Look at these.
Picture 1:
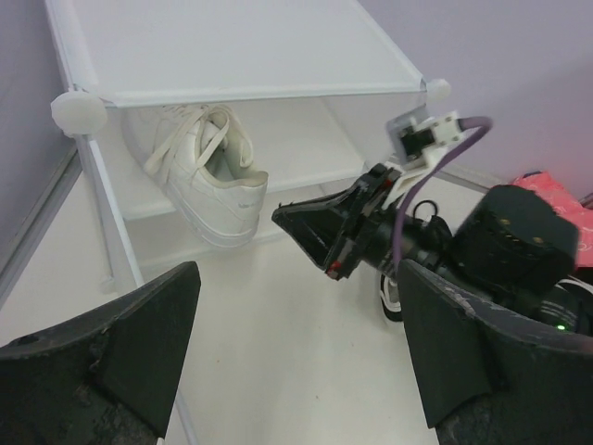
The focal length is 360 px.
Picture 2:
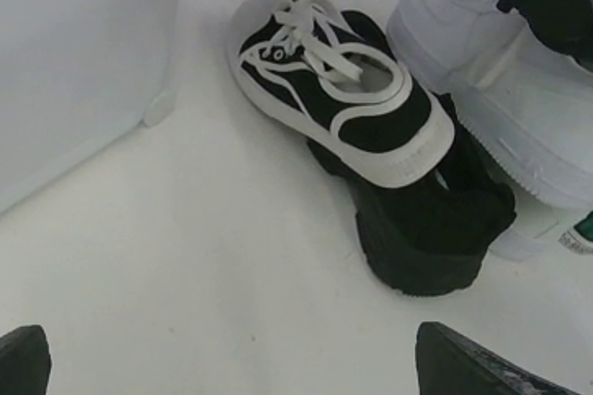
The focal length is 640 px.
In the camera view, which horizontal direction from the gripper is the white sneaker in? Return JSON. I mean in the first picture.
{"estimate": "left"}

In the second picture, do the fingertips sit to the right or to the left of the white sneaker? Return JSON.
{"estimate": "left"}

